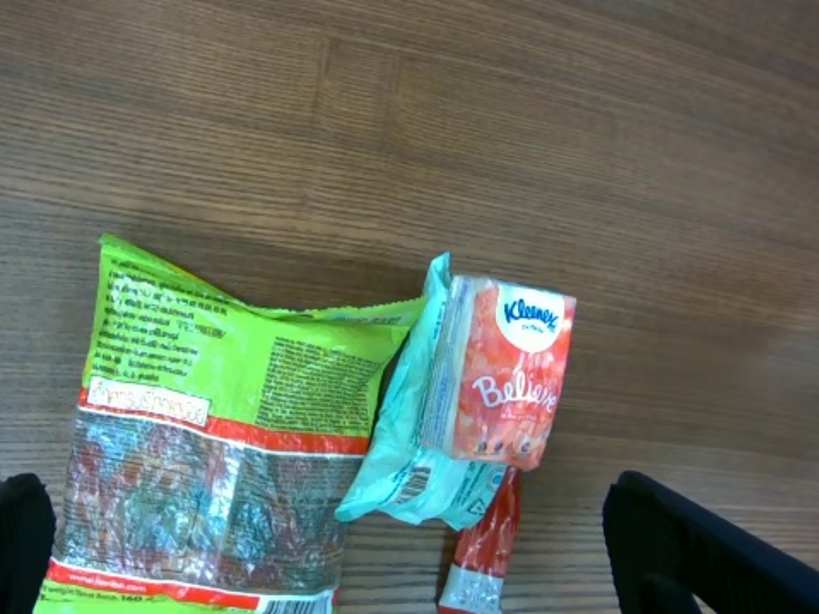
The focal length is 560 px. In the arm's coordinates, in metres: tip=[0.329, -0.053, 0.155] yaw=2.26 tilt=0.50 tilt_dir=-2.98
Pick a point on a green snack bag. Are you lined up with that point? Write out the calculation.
Green snack bag: pixel (229, 390)
Spot straight below the gripper: (240, 377)
Gap right in the image ≈ -0.004 m
Gap up in the image ≈ -0.005 m
Image right, in the arm's axes = (cos(yaw), sin(yaw)) = (cos(2.26), sin(2.26)) = (-0.636, 0.772)
Image up, in the arm's axes = (-sin(yaw), cos(yaw)) = (-0.772, -0.636)
Move = gap right * image right + gap up * image up = -0.004 * (-0.636, 0.772) + (-0.005) * (-0.772, -0.636) = (0.006, 0.000) m
Target = tip + move = (0.329, -0.053) + (0.006, 0.000) = (0.335, -0.053) m
Length of the move = sqrt(0.006^2 + 0.000^2) = 0.006 m
Lined up (within 0.02 m)? 0.006 < 0.02, so yes
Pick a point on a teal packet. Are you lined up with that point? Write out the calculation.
Teal packet: pixel (416, 484)
Spot straight below the gripper: (240, 377)
Gap right in the image ≈ 0.077 m
Gap up in the image ≈ -0.049 m
Image right, in the arm's axes = (cos(yaw), sin(yaw)) = (cos(2.26), sin(2.26)) = (-0.636, 0.772)
Image up, in the arm's axes = (-sin(yaw), cos(yaw)) = (-0.772, -0.636)
Move = gap right * image right + gap up * image up = 0.077 * (-0.636, 0.772) + (-0.049) * (-0.772, -0.636) = (-0.011, 0.091) m
Target = tip + move = (0.329, -0.053) + (-0.011, 0.091) = (0.318, 0.038) m
Length of the move = sqrt((-0.011)^2 + 0.091^2) = 0.092 m
Lined up (within 0.02 m)? 0.092 >= 0.02, so no
